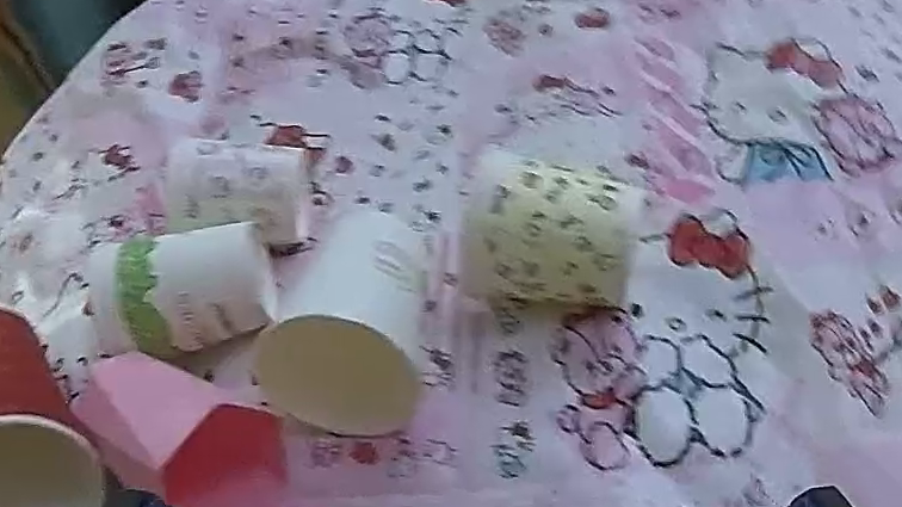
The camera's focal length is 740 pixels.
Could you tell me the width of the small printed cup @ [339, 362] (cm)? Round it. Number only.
6
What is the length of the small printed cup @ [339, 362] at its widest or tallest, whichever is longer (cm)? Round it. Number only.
10
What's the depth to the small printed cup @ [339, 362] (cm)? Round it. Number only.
29
